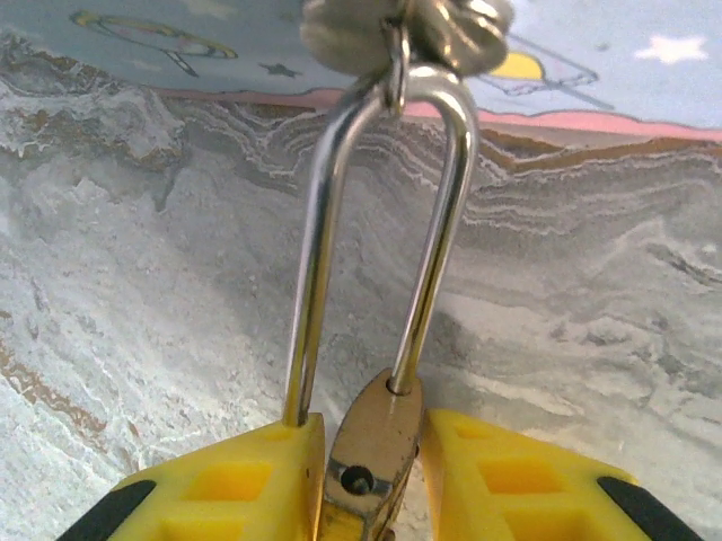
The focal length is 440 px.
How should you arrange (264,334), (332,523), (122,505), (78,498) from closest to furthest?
1. (122,505)
2. (332,523)
3. (264,334)
4. (78,498)

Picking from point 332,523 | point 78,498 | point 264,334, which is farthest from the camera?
point 78,498

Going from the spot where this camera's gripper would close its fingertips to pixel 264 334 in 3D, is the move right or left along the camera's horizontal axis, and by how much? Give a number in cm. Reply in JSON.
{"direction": "left", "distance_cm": 2.6}

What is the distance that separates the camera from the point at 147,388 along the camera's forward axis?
0.121 metres

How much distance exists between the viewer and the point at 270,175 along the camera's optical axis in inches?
4.05

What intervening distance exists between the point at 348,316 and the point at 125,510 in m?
0.054

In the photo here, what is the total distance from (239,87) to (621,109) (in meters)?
0.077

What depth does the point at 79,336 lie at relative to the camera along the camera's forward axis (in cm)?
12.8

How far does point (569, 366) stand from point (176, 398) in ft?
0.317

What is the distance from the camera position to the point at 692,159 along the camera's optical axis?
0.245 ft

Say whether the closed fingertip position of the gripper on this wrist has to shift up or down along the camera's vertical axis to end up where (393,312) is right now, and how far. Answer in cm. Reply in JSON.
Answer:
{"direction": "up", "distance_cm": 2.6}

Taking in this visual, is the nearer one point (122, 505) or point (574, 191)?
point (122, 505)

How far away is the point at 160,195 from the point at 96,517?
0.080 m

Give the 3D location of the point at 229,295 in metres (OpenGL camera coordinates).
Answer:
(-0.034, -0.006, -0.109)

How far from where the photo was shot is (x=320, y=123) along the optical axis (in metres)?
0.098

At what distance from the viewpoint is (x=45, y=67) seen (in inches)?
4.94

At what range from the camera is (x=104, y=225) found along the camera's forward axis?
0.122 m

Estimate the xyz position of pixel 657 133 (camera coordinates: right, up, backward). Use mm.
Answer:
(51, 24, -76)

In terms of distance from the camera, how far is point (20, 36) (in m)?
0.128

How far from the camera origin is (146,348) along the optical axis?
0.393 ft

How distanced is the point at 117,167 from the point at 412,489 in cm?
11.1

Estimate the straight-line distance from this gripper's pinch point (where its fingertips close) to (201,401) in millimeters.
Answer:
49

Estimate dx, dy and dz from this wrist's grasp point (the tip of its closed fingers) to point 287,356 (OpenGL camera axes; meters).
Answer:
(-0.020, 0.015, -0.012)

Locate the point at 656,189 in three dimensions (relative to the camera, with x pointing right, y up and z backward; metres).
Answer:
(0.051, 0.014, -0.077)

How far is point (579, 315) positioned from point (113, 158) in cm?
12.1

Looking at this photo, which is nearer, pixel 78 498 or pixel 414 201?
pixel 414 201

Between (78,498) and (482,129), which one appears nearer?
(482,129)
